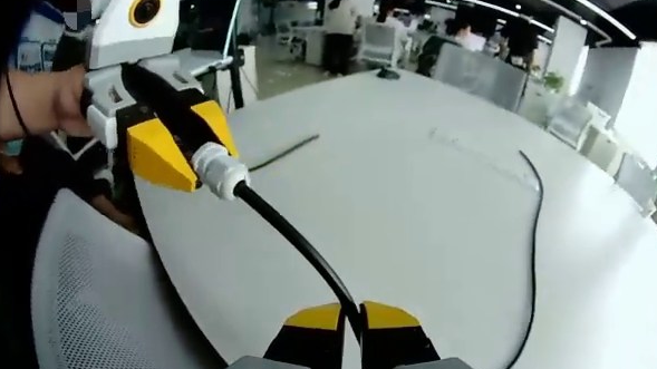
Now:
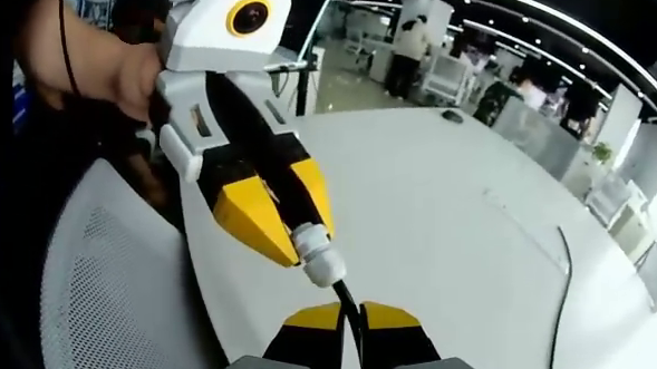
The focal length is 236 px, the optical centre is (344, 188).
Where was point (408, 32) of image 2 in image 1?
[336, 10]
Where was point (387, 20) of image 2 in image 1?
[314, 4]
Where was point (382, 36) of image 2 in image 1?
[312, 21]
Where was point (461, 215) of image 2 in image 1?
[410, 156]
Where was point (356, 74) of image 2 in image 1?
[292, 63]
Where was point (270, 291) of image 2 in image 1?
[235, 267]
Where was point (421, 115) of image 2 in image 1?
[355, 80]
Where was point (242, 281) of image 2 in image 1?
[208, 265]
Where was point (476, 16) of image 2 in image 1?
out of view
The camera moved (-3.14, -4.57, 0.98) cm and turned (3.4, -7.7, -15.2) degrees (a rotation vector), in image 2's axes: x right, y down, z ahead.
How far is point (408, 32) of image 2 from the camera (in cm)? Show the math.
Match in image 1: (336, 10)
Lens distortion: too large to triangulate
Estimated depth ≈ 273.9 cm
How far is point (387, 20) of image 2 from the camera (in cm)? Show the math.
Match in image 1: (314, 4)
Lens distortion: too large to triangulate
Estimated depth ≈ 436.4 cm
